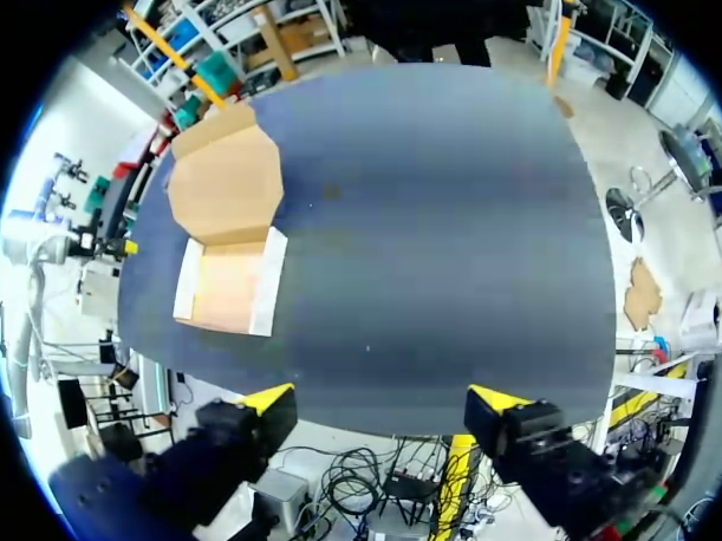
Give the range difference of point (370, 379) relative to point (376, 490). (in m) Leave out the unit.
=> -0.456
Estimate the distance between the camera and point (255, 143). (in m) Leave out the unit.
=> 0.262
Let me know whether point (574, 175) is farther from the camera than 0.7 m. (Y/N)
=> N
